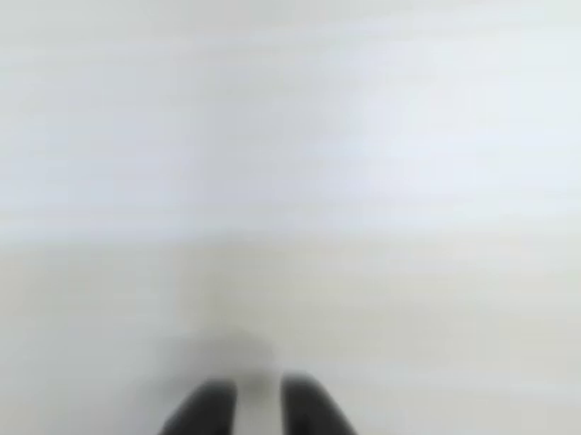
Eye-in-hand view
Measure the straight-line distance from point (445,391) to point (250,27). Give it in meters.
Around 0.102 m.
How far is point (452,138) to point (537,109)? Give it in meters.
Around 0.020 m.
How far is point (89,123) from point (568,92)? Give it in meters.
Around 0.118 m.
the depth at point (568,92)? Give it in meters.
Around 0.135 m.
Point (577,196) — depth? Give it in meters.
Around 0.133 m.
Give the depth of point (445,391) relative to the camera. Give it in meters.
Around 0.126 m.
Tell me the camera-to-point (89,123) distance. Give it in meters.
Around 0.124 m.
